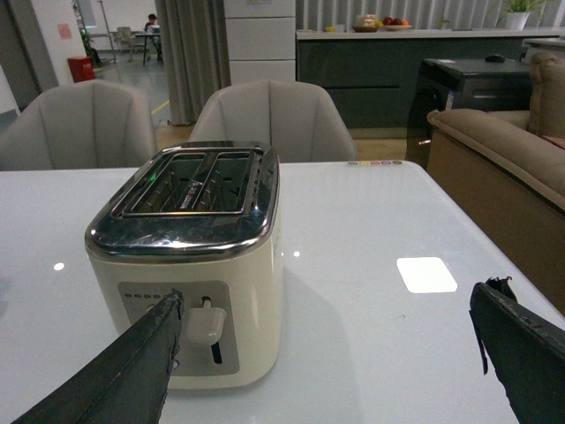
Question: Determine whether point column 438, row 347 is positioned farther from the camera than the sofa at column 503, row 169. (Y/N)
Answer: N

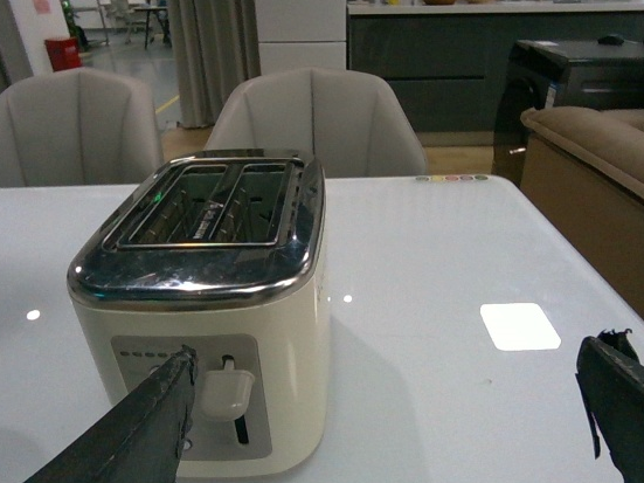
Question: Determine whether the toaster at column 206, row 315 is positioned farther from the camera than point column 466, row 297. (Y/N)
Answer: N

